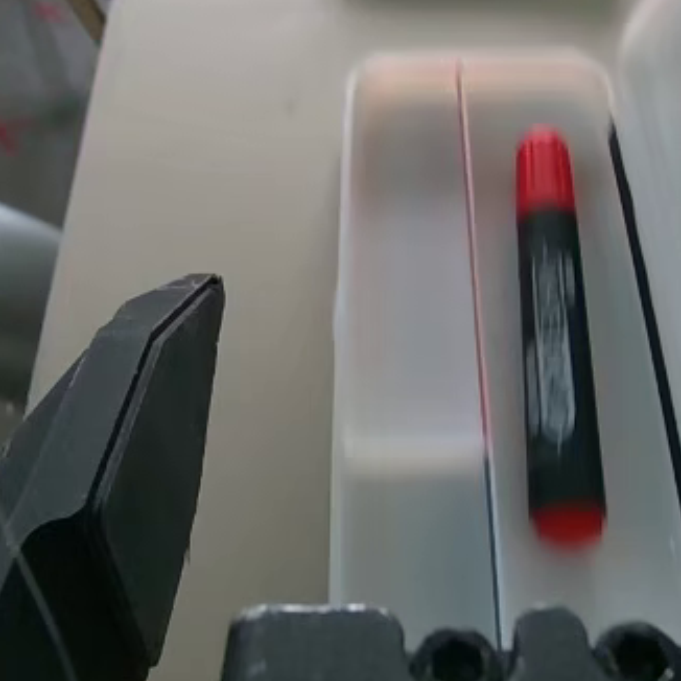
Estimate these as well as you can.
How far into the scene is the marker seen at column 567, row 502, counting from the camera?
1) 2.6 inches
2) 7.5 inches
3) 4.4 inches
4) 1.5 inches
2)
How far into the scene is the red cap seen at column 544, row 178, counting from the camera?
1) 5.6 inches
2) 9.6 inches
2)
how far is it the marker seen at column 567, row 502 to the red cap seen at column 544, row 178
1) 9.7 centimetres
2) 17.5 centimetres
1)
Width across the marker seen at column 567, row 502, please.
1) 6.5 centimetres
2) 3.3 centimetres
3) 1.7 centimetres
3)
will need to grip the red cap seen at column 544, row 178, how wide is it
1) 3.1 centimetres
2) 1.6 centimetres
2)
